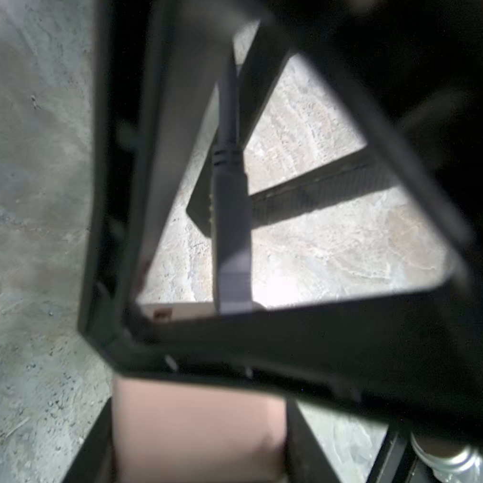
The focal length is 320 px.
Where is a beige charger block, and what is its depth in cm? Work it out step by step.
Position in the image: (196, 429)
Edge pixels: (113, 439), (285, 441)
Apparent span = sqrt((285 - 113)^2 + (441 - 439)^2) = 172 px
Real span: about 4.0 cm
Depth = focal length * real span / apparent span = 320 * 4.0 / 172 = 7.4 cm
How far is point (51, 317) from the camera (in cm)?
15.5
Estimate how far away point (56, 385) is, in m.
0.152
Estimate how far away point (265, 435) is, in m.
0.074
